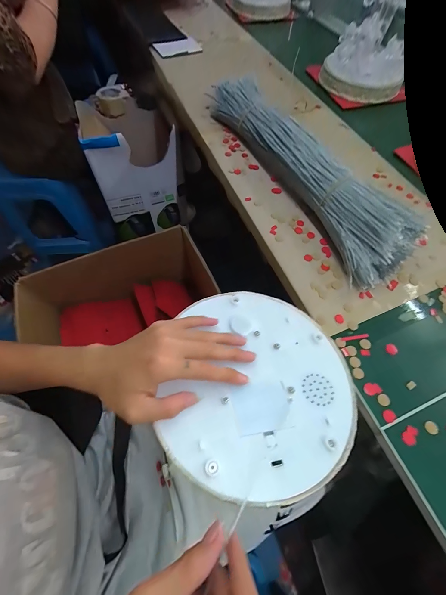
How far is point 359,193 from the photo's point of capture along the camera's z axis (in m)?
0.350

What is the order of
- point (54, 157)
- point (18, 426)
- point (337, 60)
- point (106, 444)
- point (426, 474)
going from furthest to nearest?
point (54, 157) → point (337, 60) → point (106, 444) → point (426, 474) → point (18, 426)

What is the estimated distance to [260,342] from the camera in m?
0.281

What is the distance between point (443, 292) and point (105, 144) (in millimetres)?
827

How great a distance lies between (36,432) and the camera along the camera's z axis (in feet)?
0.835

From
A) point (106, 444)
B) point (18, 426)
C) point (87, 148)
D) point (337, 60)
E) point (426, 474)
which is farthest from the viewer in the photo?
point (87, 148)

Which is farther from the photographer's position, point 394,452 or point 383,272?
point 383,272

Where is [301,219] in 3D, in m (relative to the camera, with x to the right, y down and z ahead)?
(0.139, -0.137, 0.423)

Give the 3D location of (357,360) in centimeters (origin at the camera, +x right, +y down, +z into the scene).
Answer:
(17.7, 8.3, 31.6)

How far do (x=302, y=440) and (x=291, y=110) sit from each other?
2.194 ft

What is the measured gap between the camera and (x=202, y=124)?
1.827 ft

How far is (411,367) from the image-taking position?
31.5 cm

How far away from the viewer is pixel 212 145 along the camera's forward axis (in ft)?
1.660

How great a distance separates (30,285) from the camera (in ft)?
2.415

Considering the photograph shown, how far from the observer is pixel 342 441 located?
0.730ft

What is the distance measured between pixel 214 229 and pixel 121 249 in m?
0.464

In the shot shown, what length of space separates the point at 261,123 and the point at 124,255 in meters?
0.564

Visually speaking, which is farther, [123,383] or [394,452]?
[394,452]

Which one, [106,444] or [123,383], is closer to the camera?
[123,383]

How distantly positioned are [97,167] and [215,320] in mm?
697

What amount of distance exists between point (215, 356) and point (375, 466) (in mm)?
809

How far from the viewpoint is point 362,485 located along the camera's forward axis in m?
0.677

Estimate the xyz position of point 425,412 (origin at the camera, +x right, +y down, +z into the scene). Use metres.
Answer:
(0.246, 0.140, 0.291)
